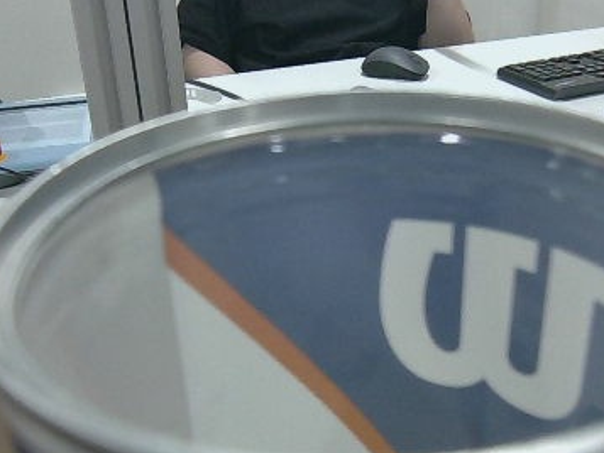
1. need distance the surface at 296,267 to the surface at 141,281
0.039 m
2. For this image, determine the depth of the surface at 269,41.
1.503 m
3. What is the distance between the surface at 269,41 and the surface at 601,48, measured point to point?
0.600 m
